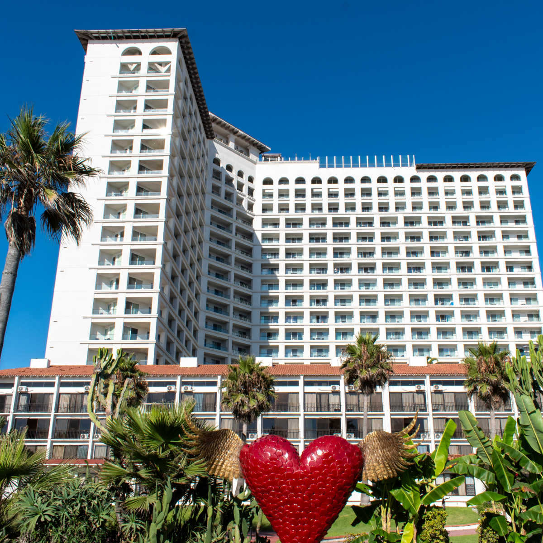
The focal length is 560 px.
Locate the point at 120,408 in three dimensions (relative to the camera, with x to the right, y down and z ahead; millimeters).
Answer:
(-4370, 3952, 16031)

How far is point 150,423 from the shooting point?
37.9 ft

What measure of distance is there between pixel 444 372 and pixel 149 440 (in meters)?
46.4

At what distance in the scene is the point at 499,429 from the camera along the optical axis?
51844mm

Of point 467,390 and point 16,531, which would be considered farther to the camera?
point 467,390

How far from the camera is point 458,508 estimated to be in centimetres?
4009

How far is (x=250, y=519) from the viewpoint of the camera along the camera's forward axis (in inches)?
516

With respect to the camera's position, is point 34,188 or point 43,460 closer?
point 43,460

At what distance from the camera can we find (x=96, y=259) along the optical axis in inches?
2554

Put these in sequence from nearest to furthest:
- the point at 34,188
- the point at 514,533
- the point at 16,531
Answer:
1. the point at 16,531
2. the point at 34,188
3. the point at 514,533

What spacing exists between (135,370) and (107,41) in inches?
2208

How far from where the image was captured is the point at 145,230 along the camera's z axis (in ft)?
223

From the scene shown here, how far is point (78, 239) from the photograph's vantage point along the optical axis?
53.5ft

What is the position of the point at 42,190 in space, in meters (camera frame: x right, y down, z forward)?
(-6.49, -2.29, 15.73)

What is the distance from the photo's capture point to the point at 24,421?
51656 millimetres

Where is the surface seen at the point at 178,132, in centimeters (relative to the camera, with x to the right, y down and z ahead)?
(-1235, -1848, 7375)

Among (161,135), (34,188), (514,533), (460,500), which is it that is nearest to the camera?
(34,188)

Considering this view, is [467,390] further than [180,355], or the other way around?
[180,355]

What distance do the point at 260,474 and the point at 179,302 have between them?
6641 cm

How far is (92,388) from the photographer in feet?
46.3

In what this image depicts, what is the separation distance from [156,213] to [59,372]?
2388 cm

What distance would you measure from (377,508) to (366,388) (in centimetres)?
2060

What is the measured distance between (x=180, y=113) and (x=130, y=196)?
1499 cm
